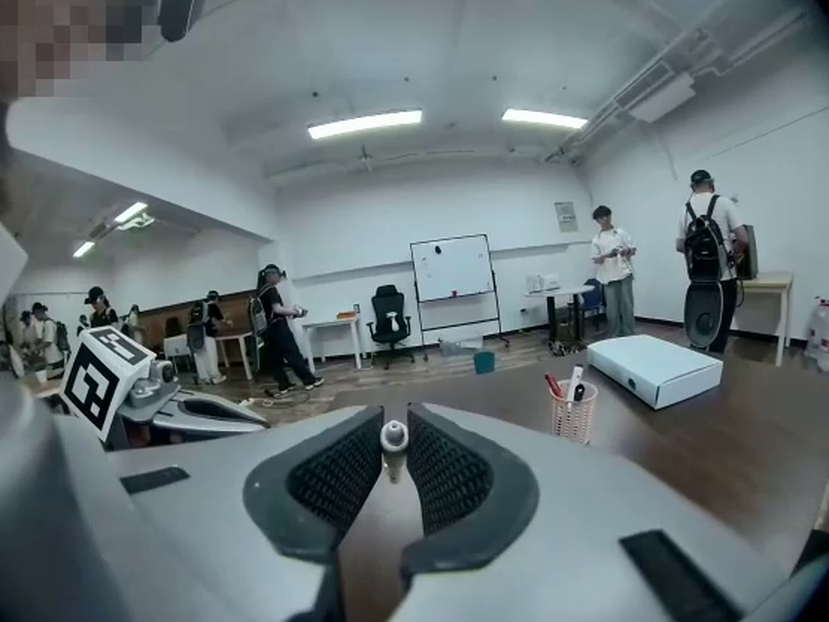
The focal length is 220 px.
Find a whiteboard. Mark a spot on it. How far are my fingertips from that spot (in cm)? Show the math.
Where the fingertips would meet: at (385, 397), depth ≈ 10.7 cm
Whiteboard: at (449, 266), depth ≈ 329.5 cm
Ahead = object depth - fingertip depth = 329.5 - 10.7 = 318.8 cm
Right of the fingertips ≈ 74.9 cm
Down from the fingertips ≈ -43.9 cm
Distance = √(ahead² + right² + down²) = √(318.8² + 74.9² + (-43.9)²) = 330.4 cm
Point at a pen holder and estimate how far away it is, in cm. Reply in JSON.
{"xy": [571, 416], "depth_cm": 30.4}
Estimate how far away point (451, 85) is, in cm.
206.7
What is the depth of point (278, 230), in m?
3.386
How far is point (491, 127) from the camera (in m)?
2.798
